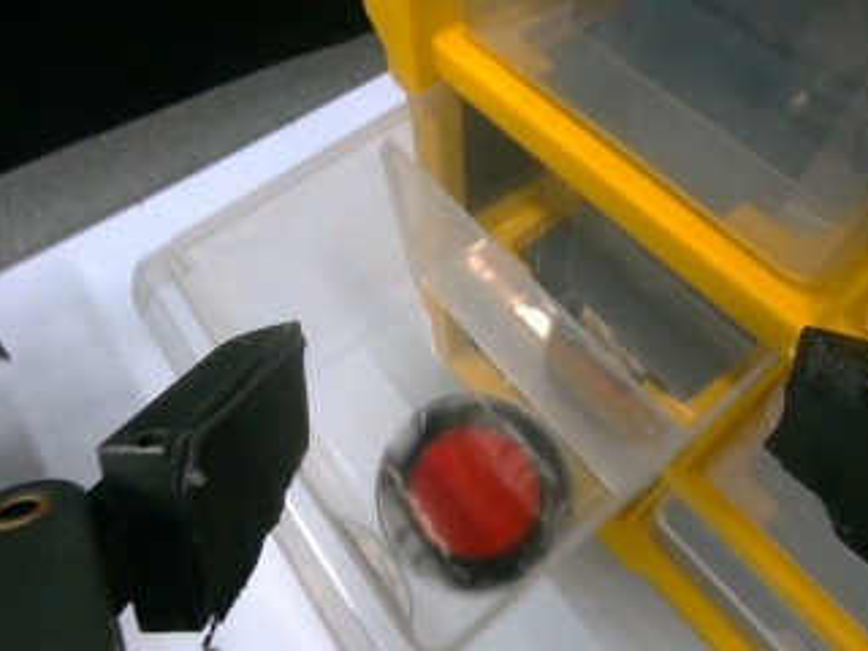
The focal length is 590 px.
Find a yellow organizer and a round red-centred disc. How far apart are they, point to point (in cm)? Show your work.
Yellow organizer: at (470, 47), depth ≈ 15.6 cm
Round red-centred disc: at (476, 481), depth ≈ 18.8 cm
Offset in the image plane ≈ 12.4 cm
Depth offset = 18.8 - 15.6 = 3.2 cm
Total distance = √(offset in the image plane² + depth offset²) = √(12.4² + 3.2²) = 12.8 cm
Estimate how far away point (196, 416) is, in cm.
6.6
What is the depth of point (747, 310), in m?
0.123
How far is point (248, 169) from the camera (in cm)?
43.5
